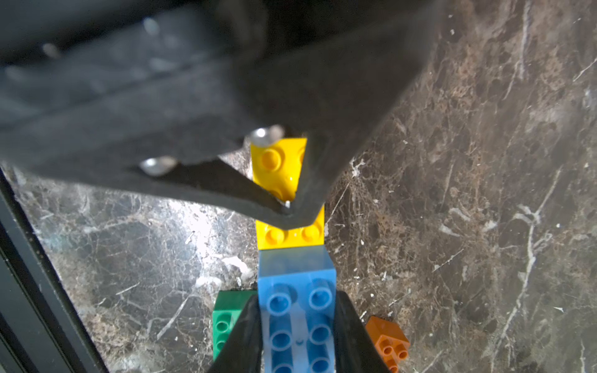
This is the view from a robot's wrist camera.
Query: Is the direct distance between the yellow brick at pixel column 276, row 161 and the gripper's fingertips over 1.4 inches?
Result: yep
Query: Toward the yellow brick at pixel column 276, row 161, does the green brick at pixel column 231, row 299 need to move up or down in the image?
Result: up
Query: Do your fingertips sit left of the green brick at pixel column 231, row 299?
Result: nope
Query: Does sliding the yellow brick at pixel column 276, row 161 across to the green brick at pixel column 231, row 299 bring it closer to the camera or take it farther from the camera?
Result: farther
